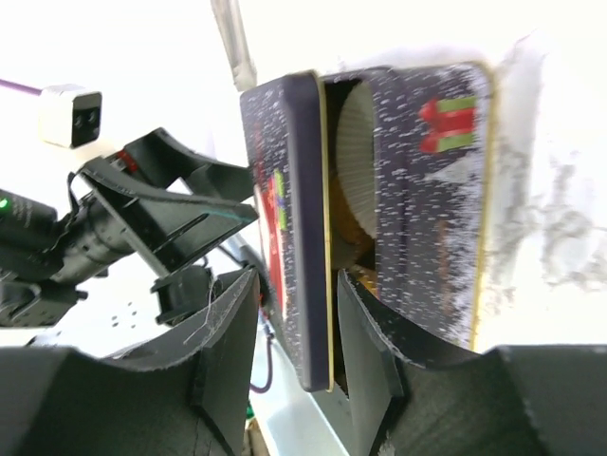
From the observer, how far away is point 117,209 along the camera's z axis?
0.258m

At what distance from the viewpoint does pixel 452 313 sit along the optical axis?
17.0 cm

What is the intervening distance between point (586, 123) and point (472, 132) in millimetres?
36

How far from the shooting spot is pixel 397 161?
13.3 cm

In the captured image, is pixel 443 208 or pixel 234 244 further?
pixel 234 244

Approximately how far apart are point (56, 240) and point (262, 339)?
14.64 inches

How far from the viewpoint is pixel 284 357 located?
53.8cm

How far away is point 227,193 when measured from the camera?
362 mm

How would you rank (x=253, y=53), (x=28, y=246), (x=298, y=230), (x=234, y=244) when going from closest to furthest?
(x=298, y=230) → (x=28, y=246) → (x=253, y=53) → (x=234, y=244)

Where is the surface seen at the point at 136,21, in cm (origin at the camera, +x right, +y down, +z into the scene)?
(-30.9, -38.6, 68.4)

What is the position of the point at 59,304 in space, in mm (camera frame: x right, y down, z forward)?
(-227, 71, 344)

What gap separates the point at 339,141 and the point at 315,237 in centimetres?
6.1

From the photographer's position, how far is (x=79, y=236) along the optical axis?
0.309 metres

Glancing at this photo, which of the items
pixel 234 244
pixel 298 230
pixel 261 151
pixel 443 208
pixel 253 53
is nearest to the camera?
pixel 443 208

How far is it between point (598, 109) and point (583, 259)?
0.162 feet

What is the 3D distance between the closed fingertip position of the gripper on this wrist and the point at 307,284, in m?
0.033

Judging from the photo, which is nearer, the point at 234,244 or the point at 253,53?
the point at 253,53

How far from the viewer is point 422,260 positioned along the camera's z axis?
0.152 m

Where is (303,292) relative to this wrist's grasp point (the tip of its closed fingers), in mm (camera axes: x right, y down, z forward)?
(3, 10, 33)

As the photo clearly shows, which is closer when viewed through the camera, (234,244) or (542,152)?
(542,152)

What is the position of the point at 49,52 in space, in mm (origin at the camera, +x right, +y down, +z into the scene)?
(-447, -312, 651)

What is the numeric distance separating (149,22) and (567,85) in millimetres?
765

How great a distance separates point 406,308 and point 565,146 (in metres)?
0.082

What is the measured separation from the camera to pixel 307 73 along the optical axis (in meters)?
0.160

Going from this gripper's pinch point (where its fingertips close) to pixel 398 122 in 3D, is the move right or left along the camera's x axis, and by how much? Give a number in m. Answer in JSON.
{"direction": "right", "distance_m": 0.036}

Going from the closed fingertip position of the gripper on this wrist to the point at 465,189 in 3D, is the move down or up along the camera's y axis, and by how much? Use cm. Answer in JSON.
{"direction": "up", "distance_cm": 3.7}

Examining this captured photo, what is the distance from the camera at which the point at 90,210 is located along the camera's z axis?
301 mm
